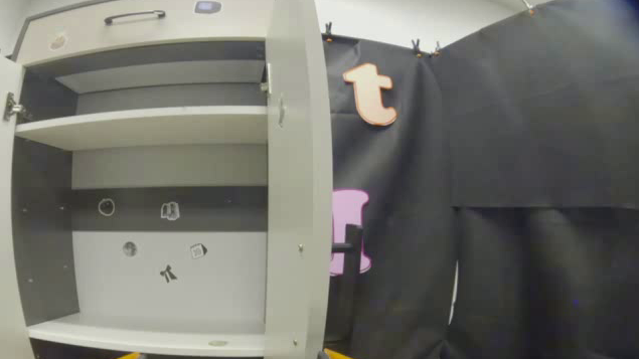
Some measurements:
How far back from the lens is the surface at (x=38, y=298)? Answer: 0.435 meters
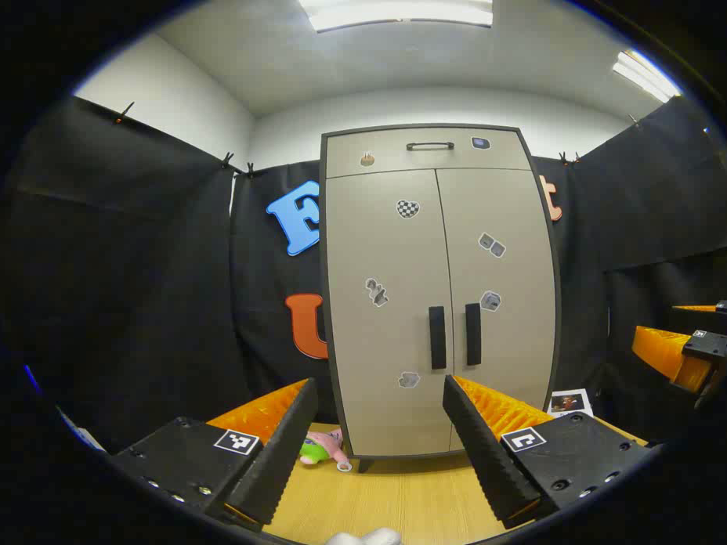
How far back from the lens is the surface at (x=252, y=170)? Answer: 1.071 meters
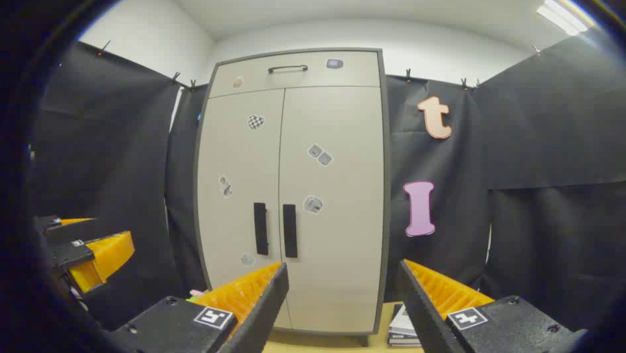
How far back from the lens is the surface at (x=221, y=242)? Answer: 0.537 meters
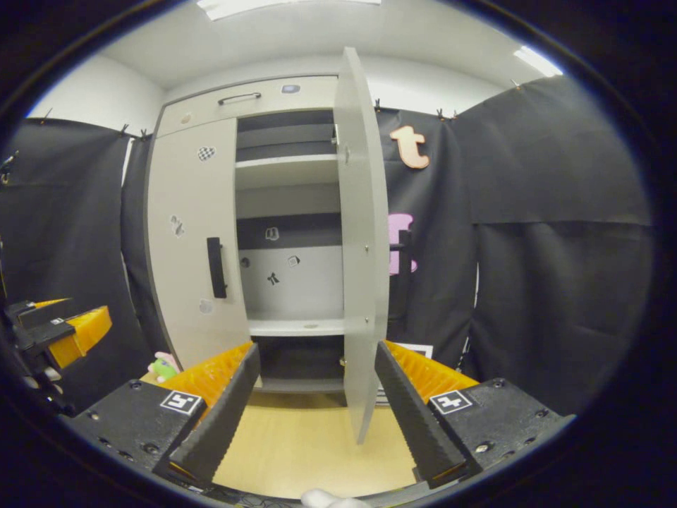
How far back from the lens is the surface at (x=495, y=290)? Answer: 0.948 meters
